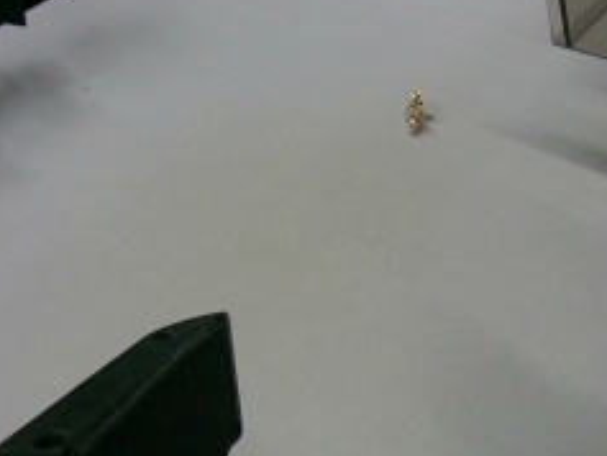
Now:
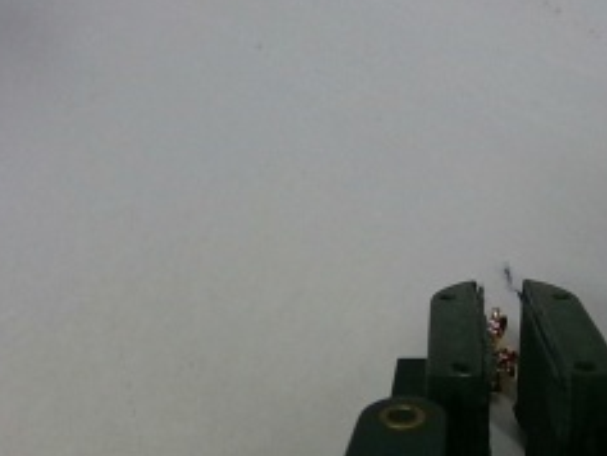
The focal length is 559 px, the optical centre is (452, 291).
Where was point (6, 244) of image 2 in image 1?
[154, 127]
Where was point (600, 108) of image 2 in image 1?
[482, 20]
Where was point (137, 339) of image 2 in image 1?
[235, 148]
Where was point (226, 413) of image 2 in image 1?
[285, 164]
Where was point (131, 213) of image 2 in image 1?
[226, 102]
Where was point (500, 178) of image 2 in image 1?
[427, 56]
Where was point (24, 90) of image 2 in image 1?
[152, 62]
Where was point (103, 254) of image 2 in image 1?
[212, 121]
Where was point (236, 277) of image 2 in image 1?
[287, 116]
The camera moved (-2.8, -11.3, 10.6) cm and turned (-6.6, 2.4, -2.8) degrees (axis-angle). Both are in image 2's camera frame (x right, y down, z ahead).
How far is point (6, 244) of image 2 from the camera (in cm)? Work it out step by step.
Match in image 1: (154, 127)
Lens distortion: small
With the camera's turn undone = (154, 127) rotated by (6.6, -2.4, 2.8) degrees = (120, 33)
Parallax in y = 33 - 244 = -211 px
Pixels from centre = 33 - 291 = -258 px
Depth = (focal length · move down - pixels from centre · move ahead) / parallax = (559 · (-11.3) - (-258) · 10.6) / (-211) = (-6316.7 - (-2734.8)) / (-211) = -3581.9 / (-211) = 17.0 cm
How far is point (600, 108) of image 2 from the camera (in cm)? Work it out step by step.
Match in image 1: (482, 20)
Lens distortion: small
With the camera's turn undone = (482, 20) rotated by (6.6, -2.4, 2.8) degrees = (475, -63)
Parallax in y = -63 - 108 = -171 px
Pixels from centre = -63 - 291 = -354 px
Depth = (focal length · move down - pixels from centre · move ahead) / parallax = (559 · (-11.3) - (-354) · 10.6) / (-171) = (-6316.7 - (-3752.4)) / (-171) = -2564.3 / (-171) = 15.0 cm
